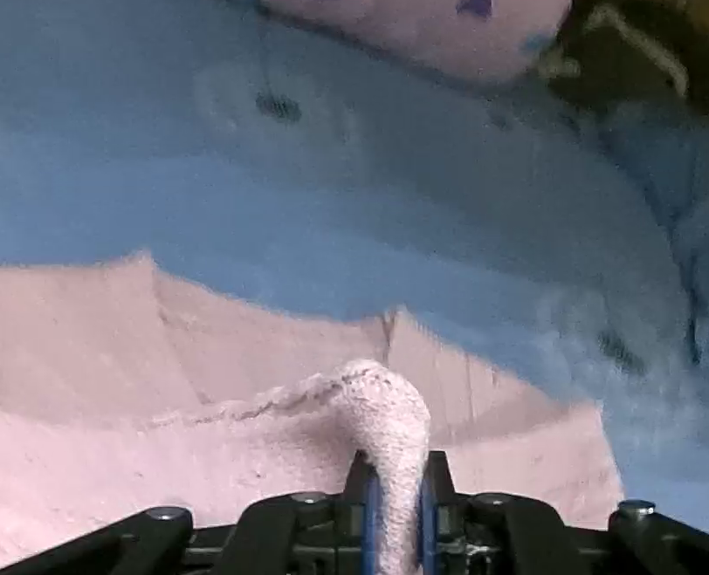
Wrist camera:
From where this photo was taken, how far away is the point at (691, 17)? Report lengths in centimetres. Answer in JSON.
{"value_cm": 123.6}

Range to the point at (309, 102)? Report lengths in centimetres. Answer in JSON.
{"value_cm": 64.4}

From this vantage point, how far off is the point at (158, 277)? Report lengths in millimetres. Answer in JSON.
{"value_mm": 355}

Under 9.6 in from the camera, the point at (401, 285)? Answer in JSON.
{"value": false}

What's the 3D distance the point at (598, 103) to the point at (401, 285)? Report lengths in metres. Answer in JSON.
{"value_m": 0.745}

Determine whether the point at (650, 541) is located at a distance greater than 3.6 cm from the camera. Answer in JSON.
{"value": true}

